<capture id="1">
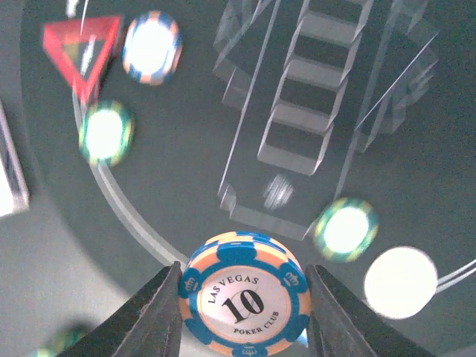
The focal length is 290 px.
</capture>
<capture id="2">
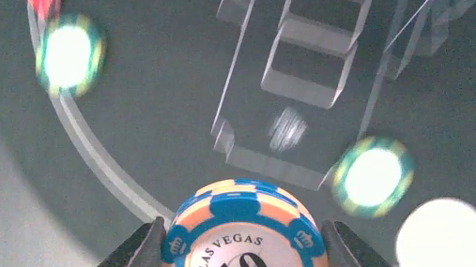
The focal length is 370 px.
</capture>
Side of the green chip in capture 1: right.
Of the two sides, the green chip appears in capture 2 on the right.
